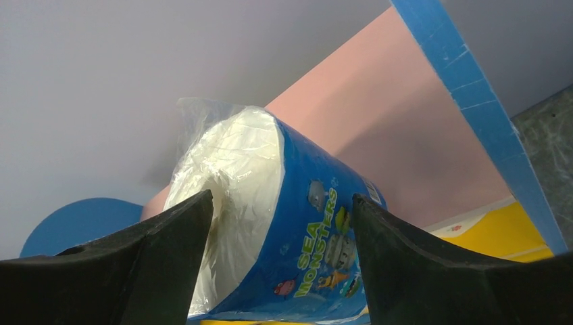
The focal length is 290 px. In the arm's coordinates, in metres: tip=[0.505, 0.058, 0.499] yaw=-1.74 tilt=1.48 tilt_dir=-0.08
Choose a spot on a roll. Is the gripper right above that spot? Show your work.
Roll: at (298, 231)
Where the gripper would land: (280, 198)
Error right in the image: about 0.013 m
Error up in the image: about -0.021 m
Image right, in the arm's axes = (cos(yaw), sin(yaw)) = (cos(-1.74), sin(-1.74)) = (-0.168, -0.986)
Image up, in the arm's axes = (-sin(yaw), cos(yaw)) = (0.986, -0.168)
Move = error right * image right + error up * image up = 0.013 * (-0.168, -0.986) + (-0.021) * (0.986, -0.168) = (-0.023, -0.009) m
Target = tip + move = (0.505, 0.058) + (-0.023, -0.009) = (0.482, 0.049) m
Distance to move = sqrt((-0.023)^2 + (-0.009)^2) = 0.025 m
Lined up (within 0.02 m)? 0.025 >= 0.02, so no
